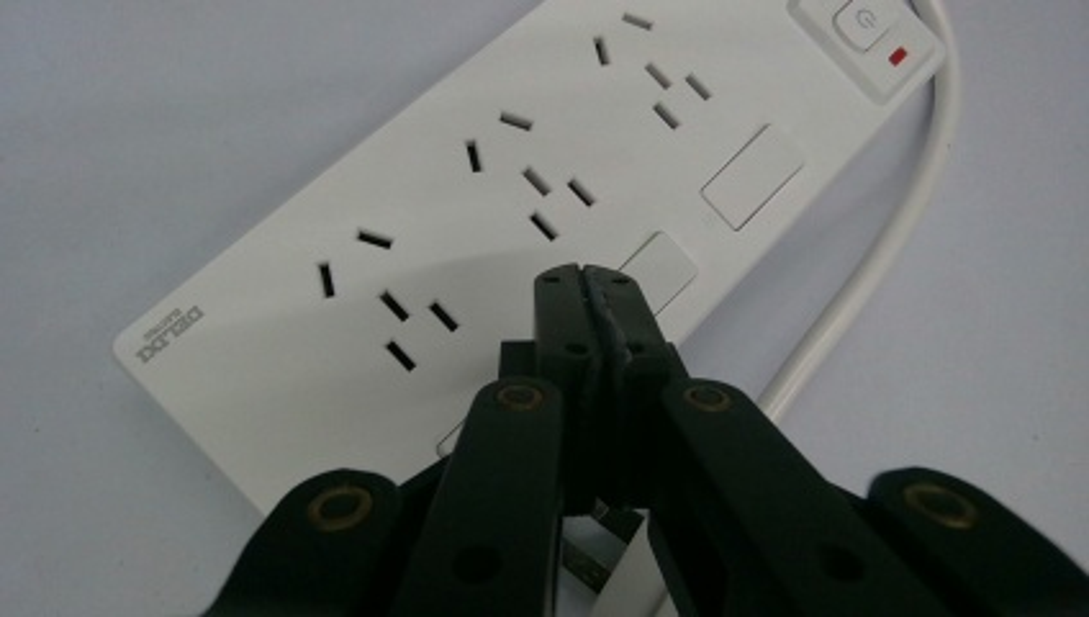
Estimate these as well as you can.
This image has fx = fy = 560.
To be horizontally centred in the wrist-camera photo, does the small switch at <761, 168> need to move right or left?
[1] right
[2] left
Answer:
2
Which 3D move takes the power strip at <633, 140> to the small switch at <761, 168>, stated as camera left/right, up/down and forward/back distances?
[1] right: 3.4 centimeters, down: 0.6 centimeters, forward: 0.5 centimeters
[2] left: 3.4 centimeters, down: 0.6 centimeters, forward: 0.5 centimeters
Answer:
1
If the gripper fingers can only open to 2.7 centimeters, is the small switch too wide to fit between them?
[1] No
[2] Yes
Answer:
1
